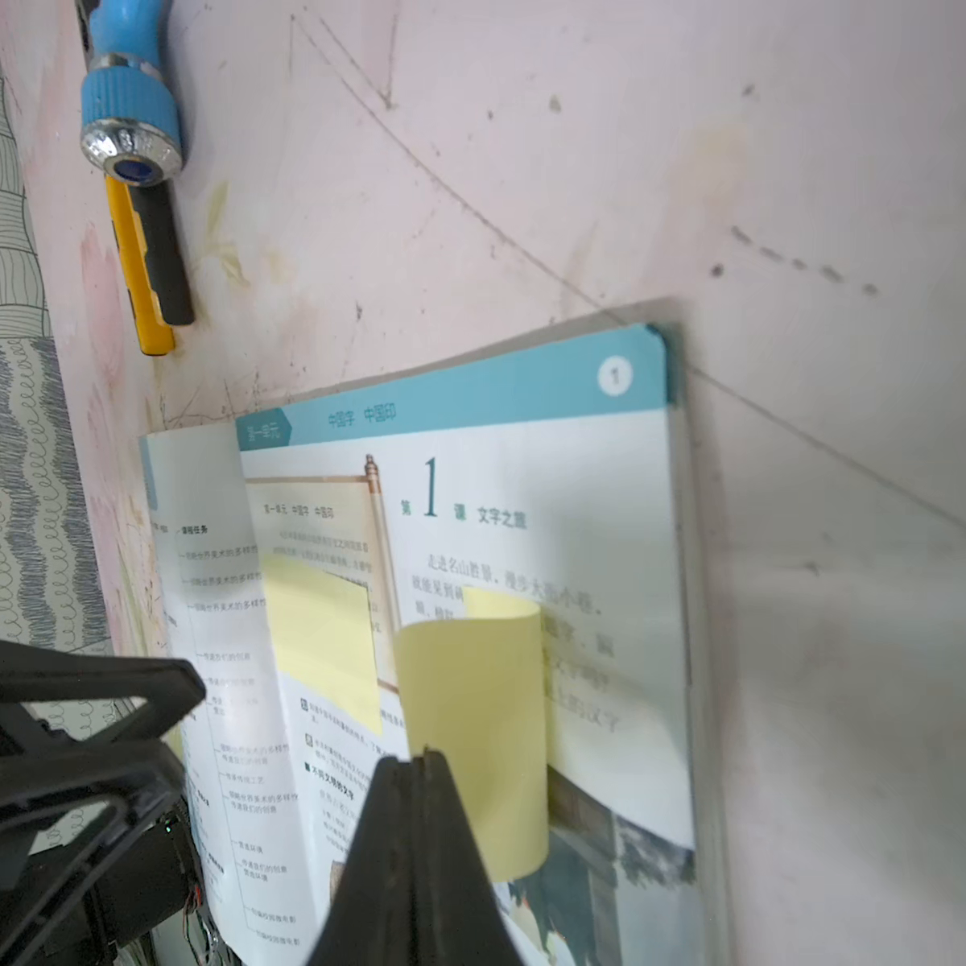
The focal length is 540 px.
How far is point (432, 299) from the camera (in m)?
0.134
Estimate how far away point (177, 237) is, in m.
0.261
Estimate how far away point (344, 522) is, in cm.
18.0
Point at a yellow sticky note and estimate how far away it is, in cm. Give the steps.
Position in the image: (476, 719)
Edges: (407, 740), (547, 733)
Span in pixels = √((547 - 407)² + (740 - 733)²) = 140 px
Actual span ≈ 3.2 cm
Depth = focal length · actual span / span in pixels = 540 · 3.2 / 140 = 12.3 cm
